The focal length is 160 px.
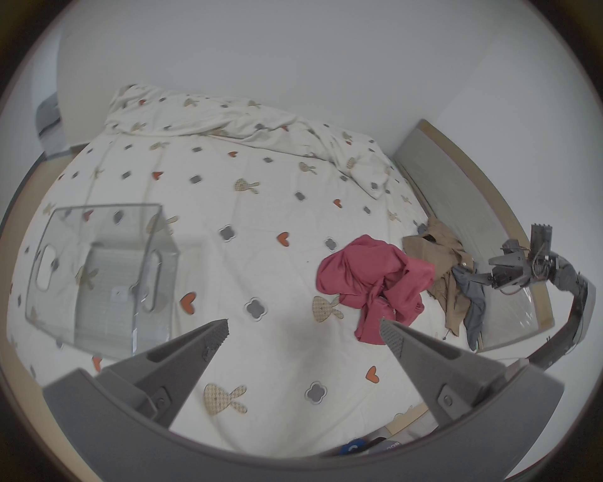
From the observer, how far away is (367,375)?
11.93 inches

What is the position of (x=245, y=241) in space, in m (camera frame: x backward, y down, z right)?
(-0.388, -0.001, -0.136)

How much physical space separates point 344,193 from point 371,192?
14.8 centimetres

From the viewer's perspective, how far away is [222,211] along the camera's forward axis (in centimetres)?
41.0

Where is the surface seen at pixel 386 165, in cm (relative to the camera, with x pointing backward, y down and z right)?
(-74.6, -40.1, 44.3)

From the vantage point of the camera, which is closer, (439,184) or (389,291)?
(389,291)

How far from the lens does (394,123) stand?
92.2 cm

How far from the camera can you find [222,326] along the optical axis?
0.285 ft

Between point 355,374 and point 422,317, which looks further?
point 422,317

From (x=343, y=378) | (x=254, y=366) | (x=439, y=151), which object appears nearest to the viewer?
(x=254, y=366)

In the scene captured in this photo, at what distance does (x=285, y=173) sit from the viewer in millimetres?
579

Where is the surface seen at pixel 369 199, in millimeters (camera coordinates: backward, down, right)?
(-678, -189, 304)

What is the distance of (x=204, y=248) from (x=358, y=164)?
702 millimetres

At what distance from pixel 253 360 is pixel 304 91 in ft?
3.931

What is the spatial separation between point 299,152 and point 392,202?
51.1 centimetres

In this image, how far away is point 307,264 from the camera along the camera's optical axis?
41.3 centimetres

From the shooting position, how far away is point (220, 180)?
463 mm

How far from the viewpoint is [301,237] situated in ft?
1.476

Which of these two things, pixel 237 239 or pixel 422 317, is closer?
pixel 237 239

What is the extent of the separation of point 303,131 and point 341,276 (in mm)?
686

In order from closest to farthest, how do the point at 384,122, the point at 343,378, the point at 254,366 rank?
the point at 254,366 < the point at 343,378 < the point at 384,122

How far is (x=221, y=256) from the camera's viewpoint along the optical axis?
0.349 m

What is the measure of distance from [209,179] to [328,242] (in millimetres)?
414
